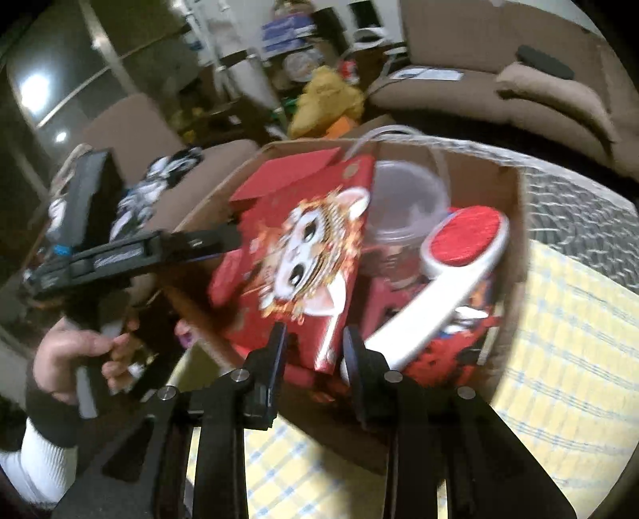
- nearest pick (the surface at (282, 75), the surface at (481, 171)): surface at (481, 171)
- the surface at (173, 200)-the surface at (364, 152) closer to camera: surface at (364, 152)
- Euclidean the surface at (481, 171)–the surface at (260, 223) (centimeters): 21.6
- the surface at (405, 299)/the surface at (375, 339) farther from lens: surface at (405, 299)
- estimated depth of the surface at (260, 223) (centimeters): 22.6
- estimated 3D distance, the surface at (364, 152) to the surface at (405, 299) (centimeters): 16.9
- 3D dist the surface at (375, 339) to the surface at (282, 75) (centimeters): 176.1
